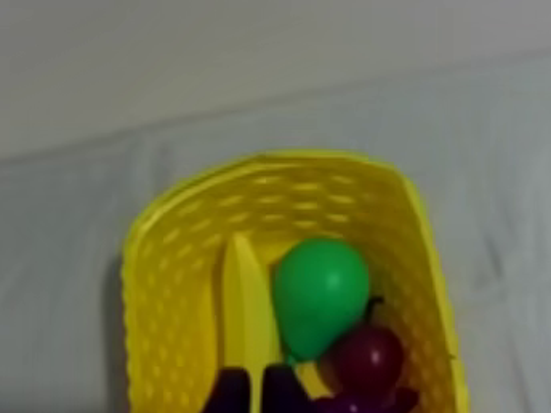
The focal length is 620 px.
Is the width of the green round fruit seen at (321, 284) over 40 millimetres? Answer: yes
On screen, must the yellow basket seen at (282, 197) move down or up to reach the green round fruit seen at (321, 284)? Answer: down
